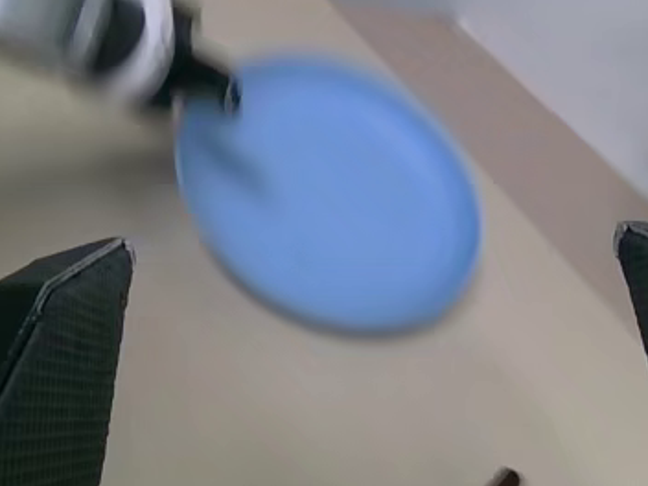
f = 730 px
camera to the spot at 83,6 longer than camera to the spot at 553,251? no
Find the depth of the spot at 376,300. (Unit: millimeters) 411 millimetres
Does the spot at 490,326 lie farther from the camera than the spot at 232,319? yes
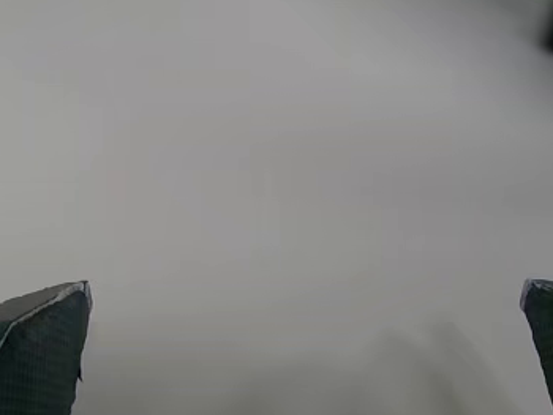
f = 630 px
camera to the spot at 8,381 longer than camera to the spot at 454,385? no
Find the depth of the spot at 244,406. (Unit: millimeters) 103 millimetres
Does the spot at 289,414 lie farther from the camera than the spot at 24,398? yes
